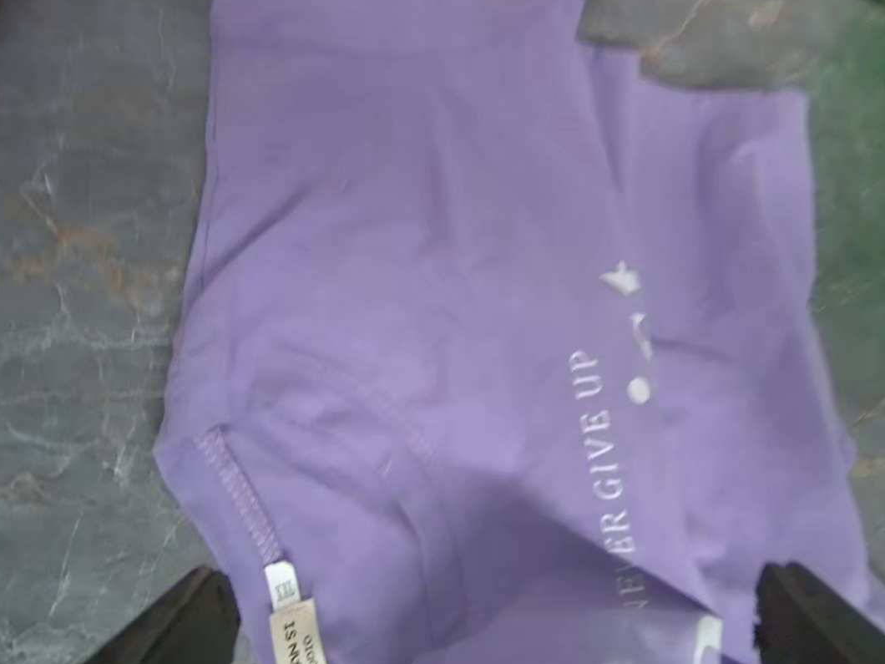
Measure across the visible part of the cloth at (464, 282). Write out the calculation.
Real size: about 33.9 cm
Opposite edges: (171, 367), (810, 184)
Apparent size = sqrt((810 - 171)^2 + (367 - 184)^2) = 665 px
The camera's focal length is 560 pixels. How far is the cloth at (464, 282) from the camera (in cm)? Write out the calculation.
Distance from the camera = focal length * real size / apparent size = 560 * 33.9 / 665 = 28.5 cm
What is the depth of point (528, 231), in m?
0.284
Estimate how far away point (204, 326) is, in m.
0.221
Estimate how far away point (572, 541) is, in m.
0.254
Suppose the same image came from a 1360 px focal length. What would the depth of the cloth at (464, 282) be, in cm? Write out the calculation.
Distance from the camera = focal length * real size / apparent size = 1360 * 33.9 / 665 = 69.3 cm
